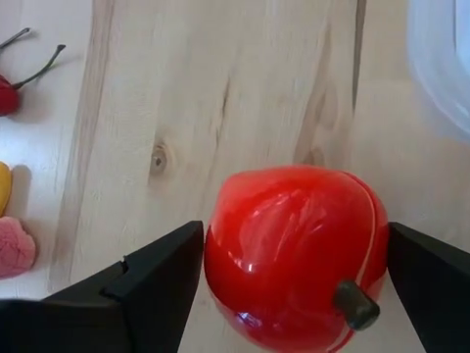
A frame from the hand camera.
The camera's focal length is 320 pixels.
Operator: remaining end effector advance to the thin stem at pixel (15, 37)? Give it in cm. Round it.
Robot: 8 centimeters
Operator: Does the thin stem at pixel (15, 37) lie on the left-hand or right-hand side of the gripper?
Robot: Left
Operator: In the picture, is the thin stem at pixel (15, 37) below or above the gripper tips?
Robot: Above
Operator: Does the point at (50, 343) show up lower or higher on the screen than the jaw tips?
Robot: Lower
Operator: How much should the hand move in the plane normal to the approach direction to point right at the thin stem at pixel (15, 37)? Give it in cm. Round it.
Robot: Left by 14 centimeters and up by 7 centimeters
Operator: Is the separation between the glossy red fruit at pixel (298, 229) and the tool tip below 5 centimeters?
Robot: Yes
